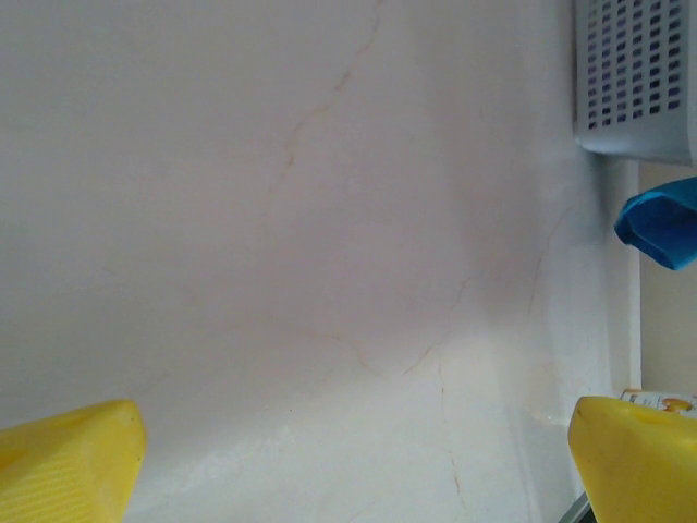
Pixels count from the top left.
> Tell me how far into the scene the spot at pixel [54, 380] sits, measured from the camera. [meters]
Depth: 0.150 meters.
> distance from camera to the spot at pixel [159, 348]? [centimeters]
I'd say 17.4 centimeters.
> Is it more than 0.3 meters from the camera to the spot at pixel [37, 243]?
Nope.
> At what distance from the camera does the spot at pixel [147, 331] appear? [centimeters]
Depth: 17.1 centimeters.
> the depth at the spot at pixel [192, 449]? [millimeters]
Around 183 millimeters.
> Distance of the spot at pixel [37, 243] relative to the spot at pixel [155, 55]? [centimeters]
Straight line: 8.6 centimeters.
